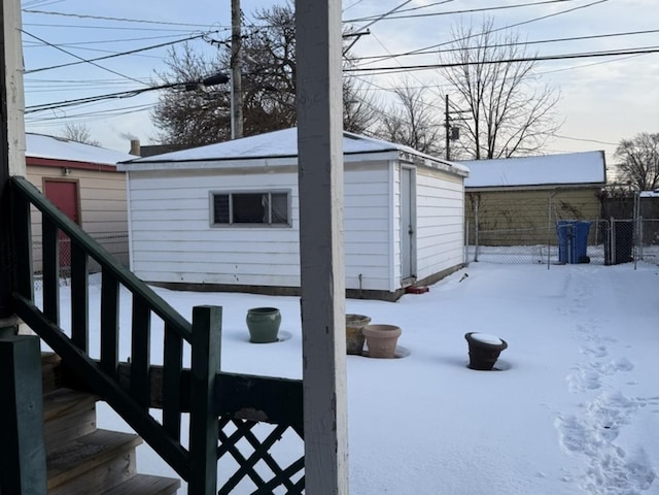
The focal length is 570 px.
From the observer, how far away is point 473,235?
75.8 feet

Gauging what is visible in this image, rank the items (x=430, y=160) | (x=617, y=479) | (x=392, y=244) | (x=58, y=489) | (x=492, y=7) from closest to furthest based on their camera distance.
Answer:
(x=58, y=489)
(x=617, y=479)
(x=392, y=244)
(x=430, y=160)
(x=492, y=7)

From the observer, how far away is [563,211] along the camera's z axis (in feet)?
70.4

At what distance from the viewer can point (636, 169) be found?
1634 inches

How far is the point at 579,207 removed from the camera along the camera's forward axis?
21266 mm

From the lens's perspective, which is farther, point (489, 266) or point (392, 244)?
point (489, 266)

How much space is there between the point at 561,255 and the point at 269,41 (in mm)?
13571

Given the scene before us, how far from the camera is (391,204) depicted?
9.59 metres

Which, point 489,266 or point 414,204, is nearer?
point 414,204

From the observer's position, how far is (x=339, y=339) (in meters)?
1.99

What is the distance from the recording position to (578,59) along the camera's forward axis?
52.3ft

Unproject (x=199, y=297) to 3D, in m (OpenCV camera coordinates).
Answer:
(-2.39, 0.92, 10.42)

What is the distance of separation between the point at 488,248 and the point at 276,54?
11.4 meters

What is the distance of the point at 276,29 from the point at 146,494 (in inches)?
853

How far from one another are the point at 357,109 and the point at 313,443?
27620mm

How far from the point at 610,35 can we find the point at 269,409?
15.7 metres

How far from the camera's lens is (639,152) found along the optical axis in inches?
1663

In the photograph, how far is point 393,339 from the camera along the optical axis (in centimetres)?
614

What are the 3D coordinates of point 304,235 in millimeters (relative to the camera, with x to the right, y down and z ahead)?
(-87, -41, 1967)

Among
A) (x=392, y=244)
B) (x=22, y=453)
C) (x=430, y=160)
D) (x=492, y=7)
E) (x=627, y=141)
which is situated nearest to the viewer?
(x=22, y=453)

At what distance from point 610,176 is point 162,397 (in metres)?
44.3

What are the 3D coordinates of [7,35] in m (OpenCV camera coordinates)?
(-1.67, -1.10, 2.96)

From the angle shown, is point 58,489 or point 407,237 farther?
point 407,237
